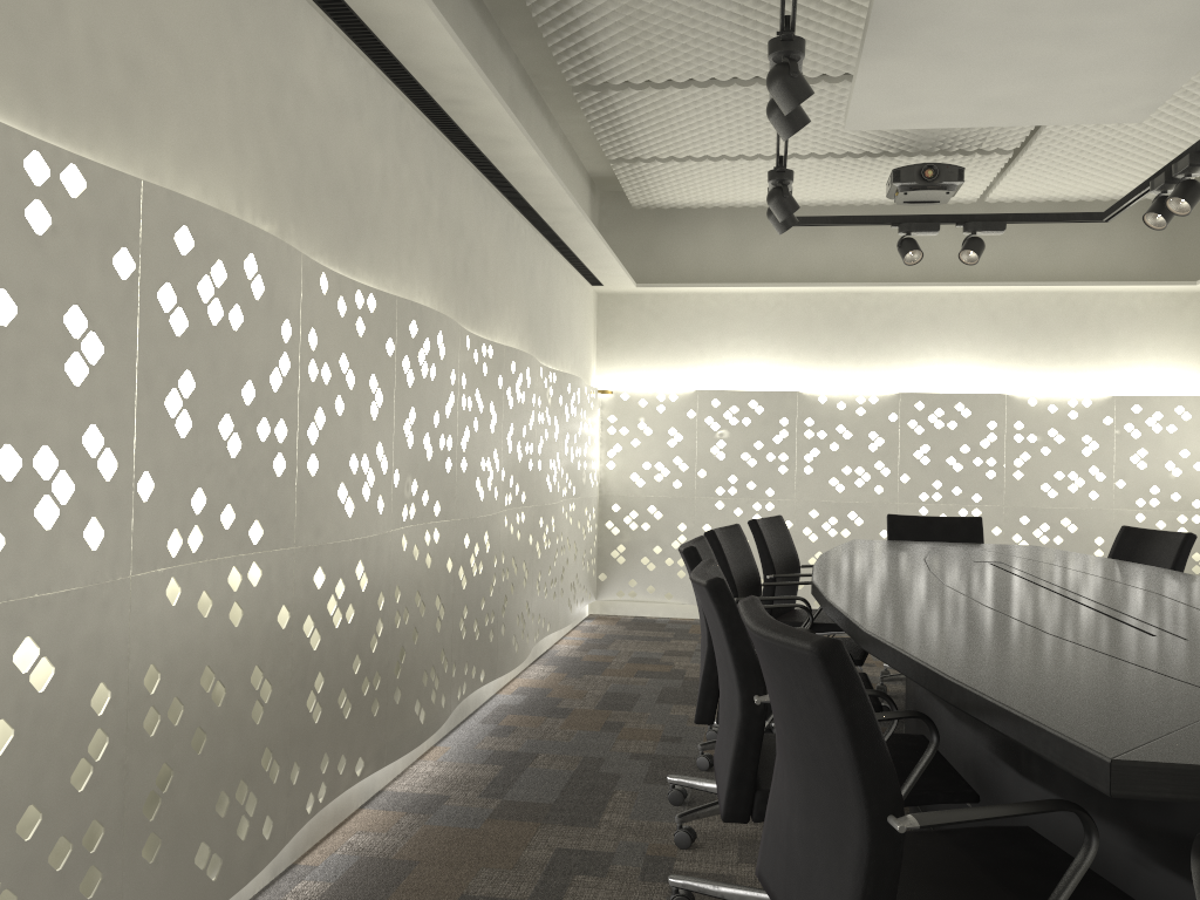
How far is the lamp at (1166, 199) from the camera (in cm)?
386.4
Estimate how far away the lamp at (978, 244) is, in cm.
463.3
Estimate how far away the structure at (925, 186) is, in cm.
498.1
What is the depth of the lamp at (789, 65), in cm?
272.1
